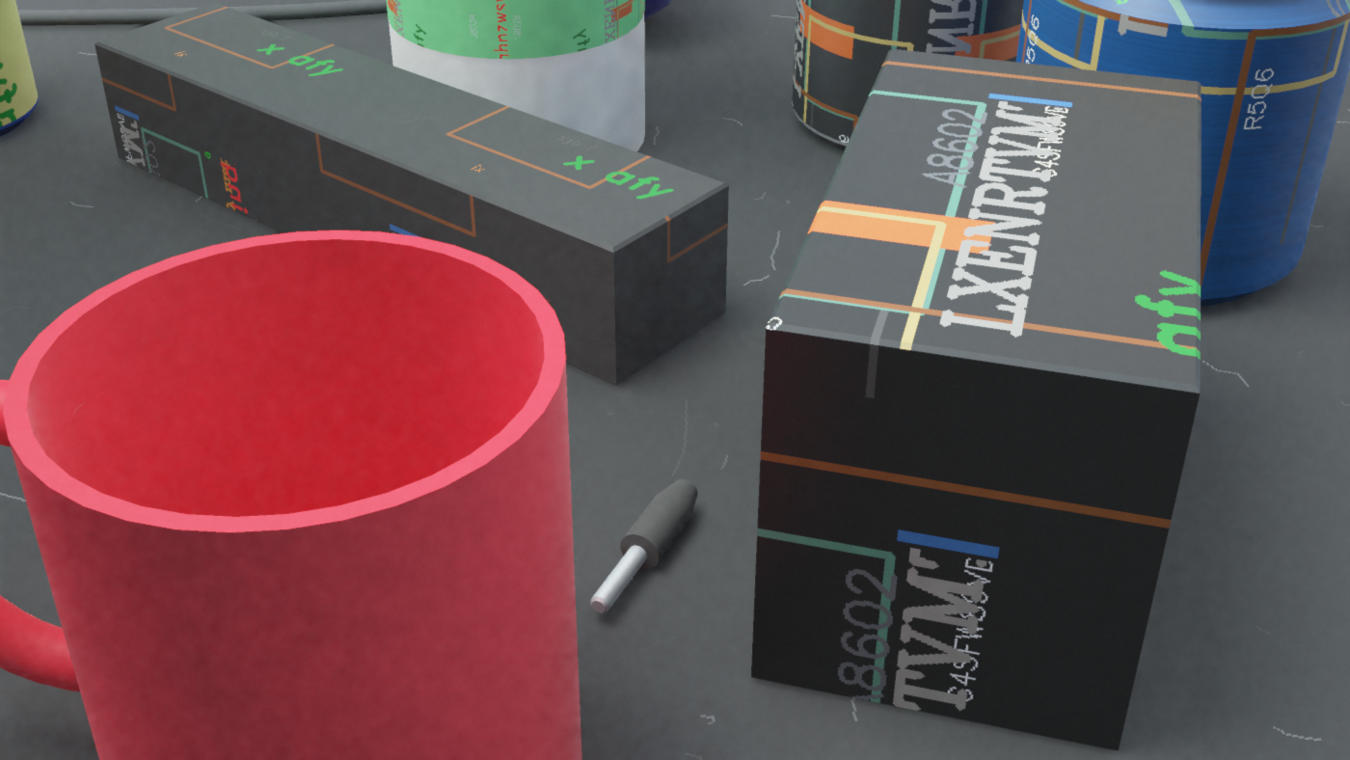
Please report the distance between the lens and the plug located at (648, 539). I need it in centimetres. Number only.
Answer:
31.2
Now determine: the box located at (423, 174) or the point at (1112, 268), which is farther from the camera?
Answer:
box located at (423, 174)
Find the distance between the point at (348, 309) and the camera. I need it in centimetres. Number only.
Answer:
25.9
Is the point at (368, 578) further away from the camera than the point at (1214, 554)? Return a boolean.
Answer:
False
